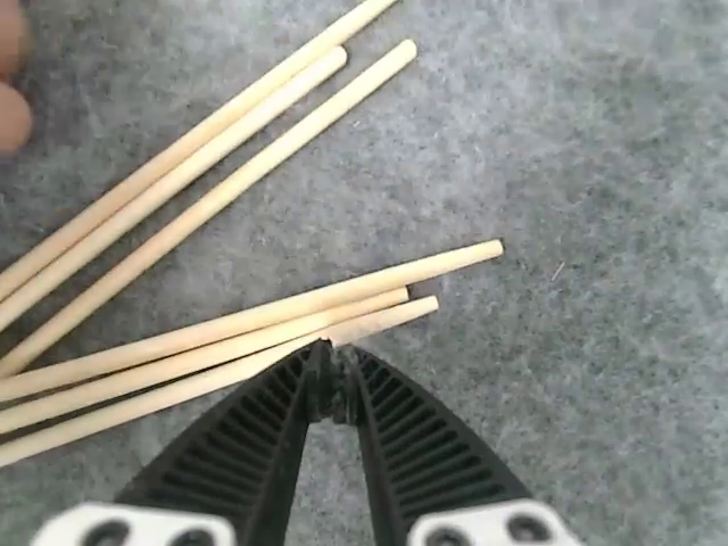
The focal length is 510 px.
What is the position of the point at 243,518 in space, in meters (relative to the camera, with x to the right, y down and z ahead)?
(-0.020, 0.037, 0.077)

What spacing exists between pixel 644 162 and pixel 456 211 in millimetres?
52

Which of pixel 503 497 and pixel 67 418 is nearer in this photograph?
pixel 503 497

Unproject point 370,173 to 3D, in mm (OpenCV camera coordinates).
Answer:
(-1, -28, 142)

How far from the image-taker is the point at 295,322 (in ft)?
0.44

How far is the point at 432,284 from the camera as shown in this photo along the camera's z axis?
13.8 centimetres

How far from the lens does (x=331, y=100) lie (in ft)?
0.46

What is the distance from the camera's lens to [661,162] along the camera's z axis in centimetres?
13.9

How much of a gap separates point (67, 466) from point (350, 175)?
10.9 centimetres

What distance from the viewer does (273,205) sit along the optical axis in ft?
0.47

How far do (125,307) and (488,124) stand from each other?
0.366 feet

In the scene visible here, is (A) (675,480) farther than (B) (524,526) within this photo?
Yes

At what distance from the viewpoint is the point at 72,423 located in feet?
0.44

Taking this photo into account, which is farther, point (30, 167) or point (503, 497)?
point (30, 167)

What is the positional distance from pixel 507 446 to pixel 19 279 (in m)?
0.14

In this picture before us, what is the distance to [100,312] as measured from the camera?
0.14 meters

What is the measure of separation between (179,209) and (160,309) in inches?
1.10

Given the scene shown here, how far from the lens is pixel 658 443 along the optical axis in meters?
0.13

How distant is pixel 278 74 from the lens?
5.61 inches

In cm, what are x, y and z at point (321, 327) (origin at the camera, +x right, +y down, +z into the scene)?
(-1.4, 1.4, 13.5)

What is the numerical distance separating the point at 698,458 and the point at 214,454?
119 millimetres
